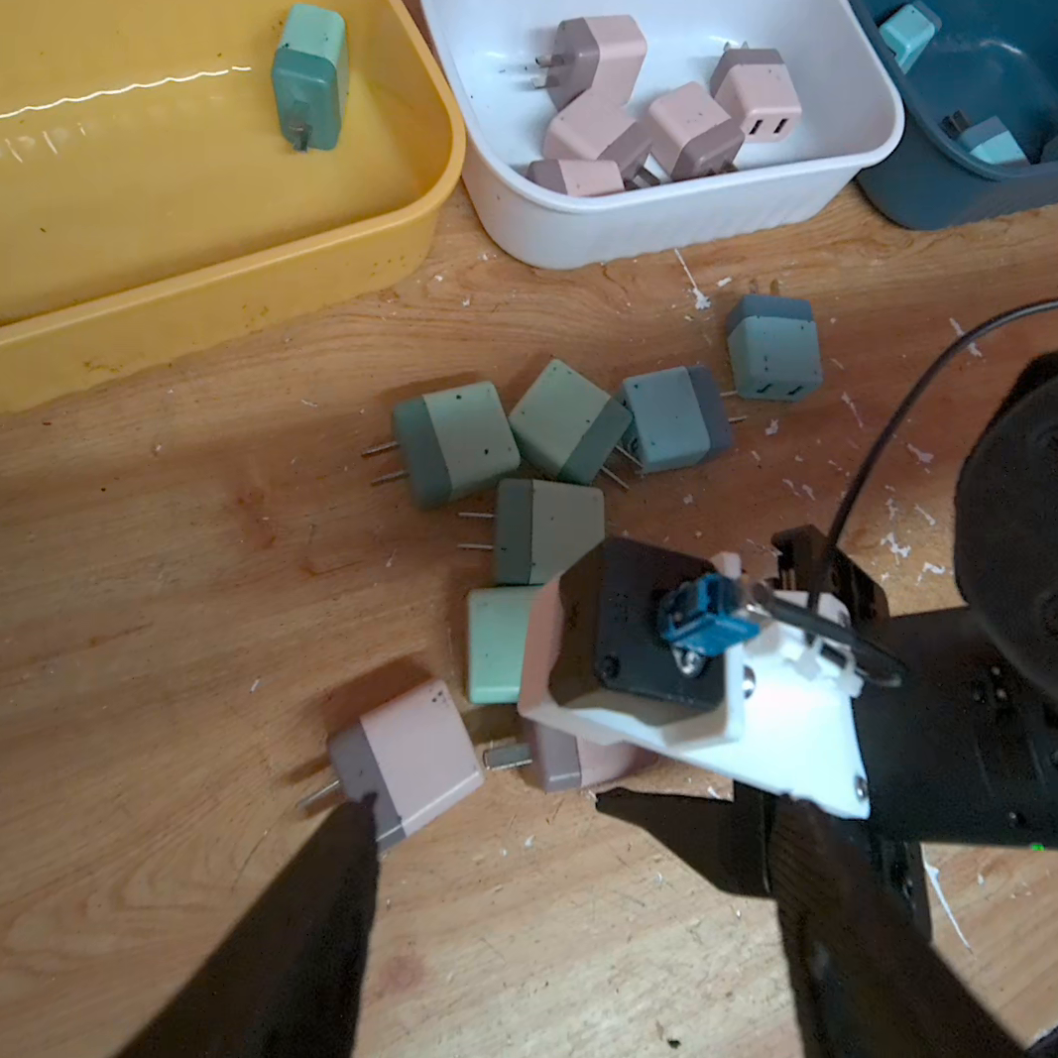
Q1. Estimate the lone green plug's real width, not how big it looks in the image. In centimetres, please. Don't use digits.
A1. Three centimetres

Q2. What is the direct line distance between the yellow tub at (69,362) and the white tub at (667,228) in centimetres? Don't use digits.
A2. Twenty-six centimetres

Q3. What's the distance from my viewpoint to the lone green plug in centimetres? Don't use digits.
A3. Thirty centimetres

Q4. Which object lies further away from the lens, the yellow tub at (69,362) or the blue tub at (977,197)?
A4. The blue tub

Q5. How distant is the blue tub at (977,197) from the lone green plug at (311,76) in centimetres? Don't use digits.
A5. Thirty-six centimetres

